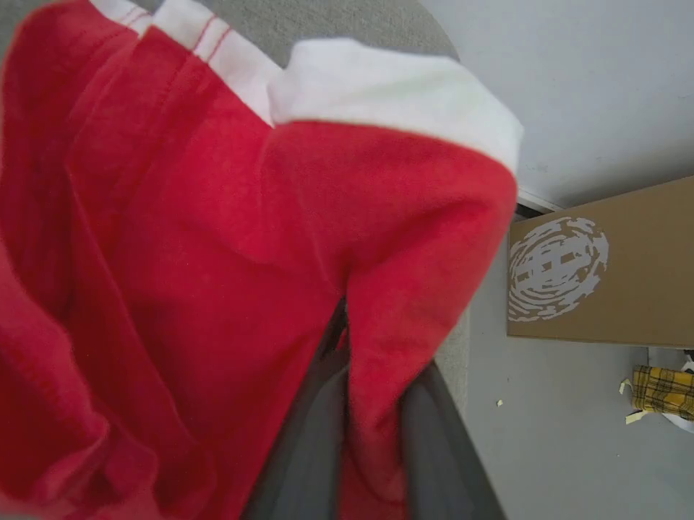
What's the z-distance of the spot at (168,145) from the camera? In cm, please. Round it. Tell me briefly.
The camera is 15cm from the spot at (168,145).
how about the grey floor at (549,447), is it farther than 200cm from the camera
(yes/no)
No.
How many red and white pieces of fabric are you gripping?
You are gripping one red and white piece of fabric.
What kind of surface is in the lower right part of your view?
It is a smooth, plain grey floor.
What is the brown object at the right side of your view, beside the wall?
A cardboard box
